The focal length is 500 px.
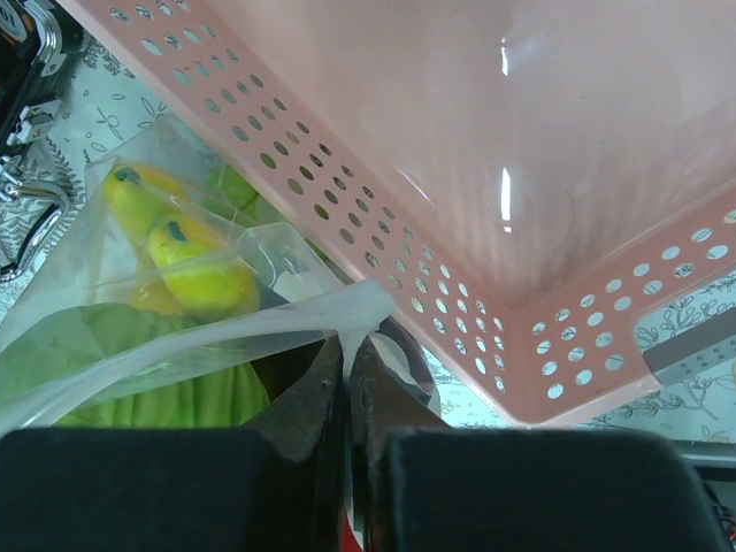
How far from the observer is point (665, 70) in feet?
0.73

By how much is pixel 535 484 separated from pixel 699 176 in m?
0.27

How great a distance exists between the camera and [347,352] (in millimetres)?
121

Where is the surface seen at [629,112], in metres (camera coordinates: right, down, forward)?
(0.121, -0.076, 0.232)

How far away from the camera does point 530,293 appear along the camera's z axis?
11.29 inches

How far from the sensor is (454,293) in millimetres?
258

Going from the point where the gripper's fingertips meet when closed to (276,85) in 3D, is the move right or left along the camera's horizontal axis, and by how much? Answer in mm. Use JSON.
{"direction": "left", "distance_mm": 39}

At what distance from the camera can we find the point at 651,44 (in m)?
0.22

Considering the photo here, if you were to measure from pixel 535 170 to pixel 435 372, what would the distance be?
14.6 cm

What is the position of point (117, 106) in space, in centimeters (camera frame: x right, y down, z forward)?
(-13.9, -9.4, 27.0)

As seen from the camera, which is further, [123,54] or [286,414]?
[123,54]

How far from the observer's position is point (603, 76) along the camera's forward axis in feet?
0.74

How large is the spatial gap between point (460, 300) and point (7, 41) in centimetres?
26.7

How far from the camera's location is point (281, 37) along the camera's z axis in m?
0.24

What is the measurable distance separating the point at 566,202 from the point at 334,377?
7.84 inches

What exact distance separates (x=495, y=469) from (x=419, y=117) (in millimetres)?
234

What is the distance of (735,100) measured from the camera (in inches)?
8.85

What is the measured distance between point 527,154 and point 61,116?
25.9 cm

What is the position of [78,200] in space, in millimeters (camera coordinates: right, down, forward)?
(-182, -47, 305)

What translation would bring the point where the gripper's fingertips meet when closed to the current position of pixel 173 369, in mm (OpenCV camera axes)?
(-54, 9, 1)

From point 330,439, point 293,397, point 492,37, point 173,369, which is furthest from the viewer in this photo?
point 492,37

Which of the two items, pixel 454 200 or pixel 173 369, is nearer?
pixel 173 369

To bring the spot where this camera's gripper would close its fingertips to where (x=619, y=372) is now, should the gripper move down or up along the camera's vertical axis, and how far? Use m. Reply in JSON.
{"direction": "down", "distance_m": 0.022}

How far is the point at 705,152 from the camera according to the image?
23.7 centimetres

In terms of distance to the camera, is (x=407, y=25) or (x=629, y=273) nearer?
(x=407, y=25)

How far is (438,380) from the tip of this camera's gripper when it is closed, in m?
0.20

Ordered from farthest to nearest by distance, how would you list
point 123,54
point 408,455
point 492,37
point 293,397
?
1. point 492,37
2. point 123,54
3. point 293,397
4. point 408,455
